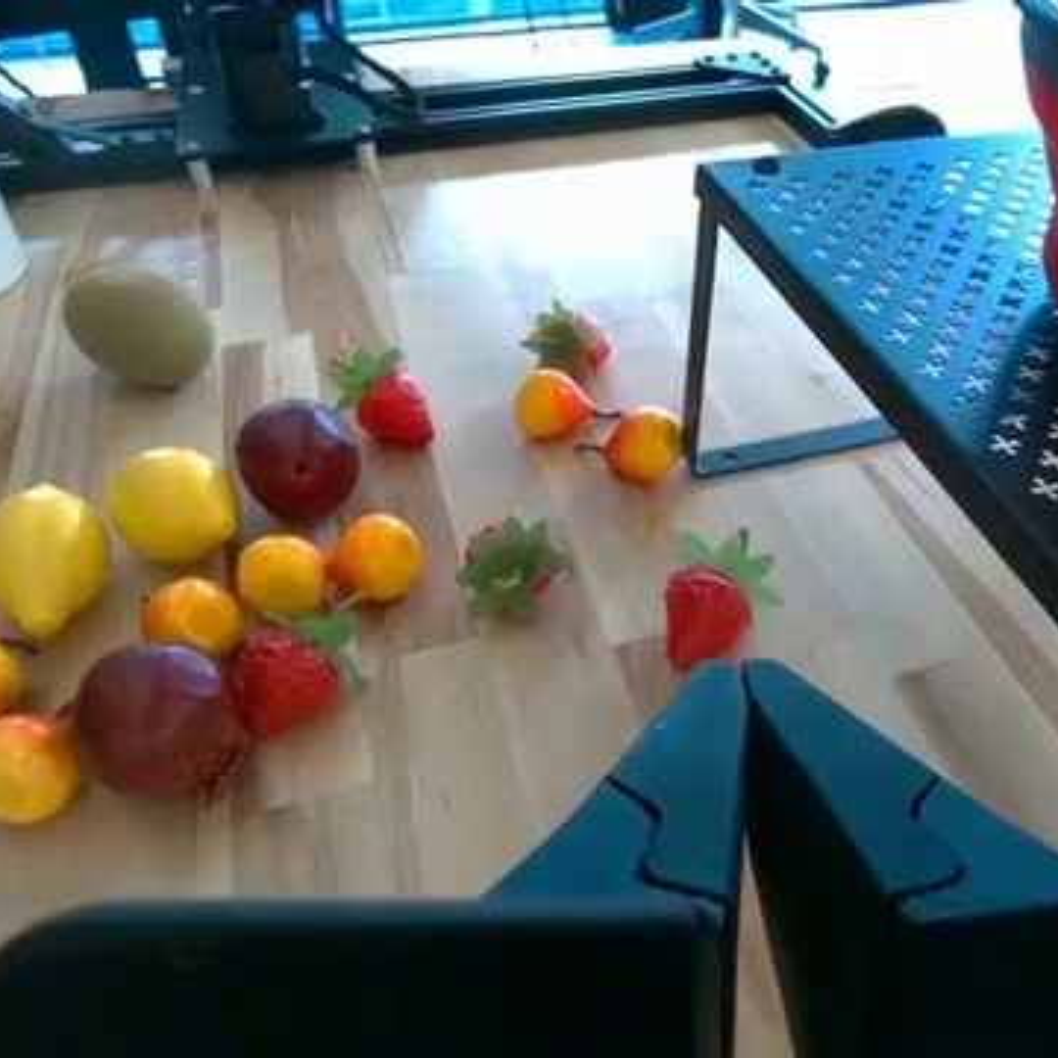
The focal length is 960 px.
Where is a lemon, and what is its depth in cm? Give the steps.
Location: (168, 486)
Edges: (110, 505), (236, 505)
Span in the image = 236 − 110 = 126 px
Real span ≈ 4.5 cm
Distance from the camera = focal length × real span ÷ span in the image = 960 × 4.5 ÷ 126 = 34.3 cm
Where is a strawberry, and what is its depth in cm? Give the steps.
Location: (380, 386)
Edges: (355, 353), (407, 445)
Span in the image = √((407 − 355)² + (445 − 353)²) = 106 px
Real span ≈ 4.8 cm
Distance from the camera = focal length × real span ÷ span in the image = 960 × 4.8 ÷ 106 = 43.5 cm
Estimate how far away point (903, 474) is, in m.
0.422
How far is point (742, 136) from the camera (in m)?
0.704
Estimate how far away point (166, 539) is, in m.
0.347
